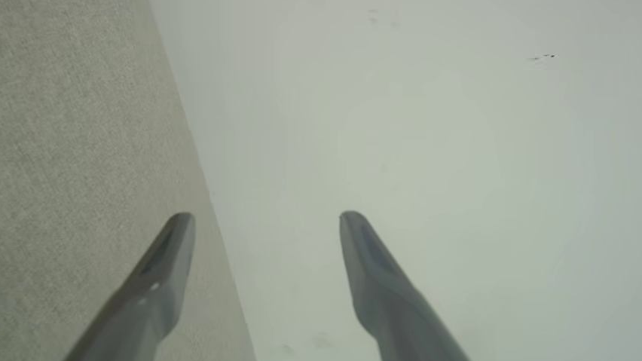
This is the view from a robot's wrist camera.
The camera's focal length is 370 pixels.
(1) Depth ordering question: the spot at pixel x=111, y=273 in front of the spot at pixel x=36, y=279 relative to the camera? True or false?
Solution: False
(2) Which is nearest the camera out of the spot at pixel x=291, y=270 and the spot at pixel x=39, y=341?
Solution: The spot at pixel x=39, y=341
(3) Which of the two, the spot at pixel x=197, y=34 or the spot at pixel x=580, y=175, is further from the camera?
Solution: The spot at pixel x=580, y=175
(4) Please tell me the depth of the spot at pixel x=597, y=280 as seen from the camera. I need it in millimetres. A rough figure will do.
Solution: 866 mm
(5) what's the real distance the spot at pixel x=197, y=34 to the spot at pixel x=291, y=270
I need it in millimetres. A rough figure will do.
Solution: 499 mm
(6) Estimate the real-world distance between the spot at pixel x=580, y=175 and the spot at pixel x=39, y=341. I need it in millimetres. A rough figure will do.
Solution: 841 mm
